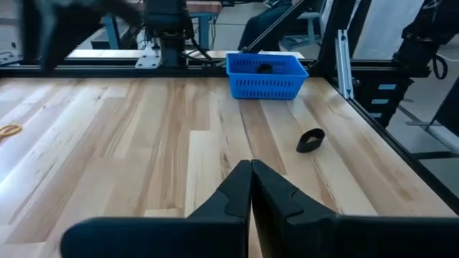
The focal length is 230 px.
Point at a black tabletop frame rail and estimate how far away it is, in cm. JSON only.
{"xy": [77, 67], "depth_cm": 51.0}
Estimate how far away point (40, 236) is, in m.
0.228
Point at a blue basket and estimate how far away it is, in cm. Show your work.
Location: (276, 85)
Opposite edges: (229, 75), (306, 77)
Span in the image = √((306 - 229)² + (77 - 75)²) = 77 px
True span ≈ 14.2 cm
Depth = focal length × true span / span in the image = 230 × 14.2 / 77 = 42.4 cm
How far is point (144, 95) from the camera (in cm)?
45.7
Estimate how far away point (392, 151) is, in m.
0.352
